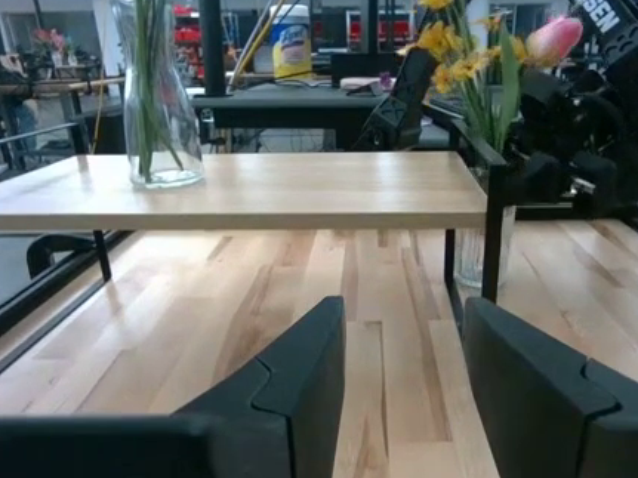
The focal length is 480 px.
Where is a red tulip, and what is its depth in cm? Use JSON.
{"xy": [554, 39], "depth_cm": 46.0}
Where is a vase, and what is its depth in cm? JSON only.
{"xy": [162, 138], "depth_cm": 37.7}
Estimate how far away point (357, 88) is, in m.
1.17
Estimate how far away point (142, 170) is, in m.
0.38
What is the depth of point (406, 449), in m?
0.32
